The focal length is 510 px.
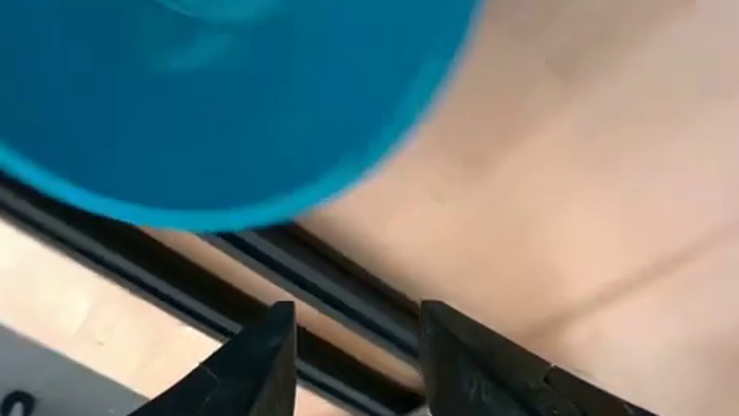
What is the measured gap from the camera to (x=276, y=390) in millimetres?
73

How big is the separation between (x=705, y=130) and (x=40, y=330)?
345 millimetres

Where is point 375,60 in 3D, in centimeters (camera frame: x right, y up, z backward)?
(0.1, 3.8, -13.6)

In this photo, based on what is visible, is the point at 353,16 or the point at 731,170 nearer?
the point at 353,16

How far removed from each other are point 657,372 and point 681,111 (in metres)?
0.15

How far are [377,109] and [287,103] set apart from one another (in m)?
0.04

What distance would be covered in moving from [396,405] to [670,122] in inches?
7.31

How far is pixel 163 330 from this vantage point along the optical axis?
26.7 cm

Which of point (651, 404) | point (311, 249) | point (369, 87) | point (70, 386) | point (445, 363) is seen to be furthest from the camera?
point (70, 386)

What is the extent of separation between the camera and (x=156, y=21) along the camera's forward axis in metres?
0.17

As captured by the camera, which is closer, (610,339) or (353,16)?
(353,16)

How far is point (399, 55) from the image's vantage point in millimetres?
129

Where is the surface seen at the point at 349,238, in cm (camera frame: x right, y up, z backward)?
(-1.0, -1.4, -23.2)

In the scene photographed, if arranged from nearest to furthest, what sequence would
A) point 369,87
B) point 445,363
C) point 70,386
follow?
point 445,363
point 369,87
point 70,386

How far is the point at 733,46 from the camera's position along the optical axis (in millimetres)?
175

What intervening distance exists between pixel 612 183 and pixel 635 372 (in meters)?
0.12

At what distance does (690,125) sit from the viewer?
7.54 inches

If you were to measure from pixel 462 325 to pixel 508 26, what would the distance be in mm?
120

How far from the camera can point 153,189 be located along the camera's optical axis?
14.7cm

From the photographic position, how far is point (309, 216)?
22.6cm

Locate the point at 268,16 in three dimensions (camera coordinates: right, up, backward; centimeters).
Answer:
(-3.4, 6.4, -17.2)

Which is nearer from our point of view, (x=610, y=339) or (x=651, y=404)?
(x=610, y=339)

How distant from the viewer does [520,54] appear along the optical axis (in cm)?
18.0
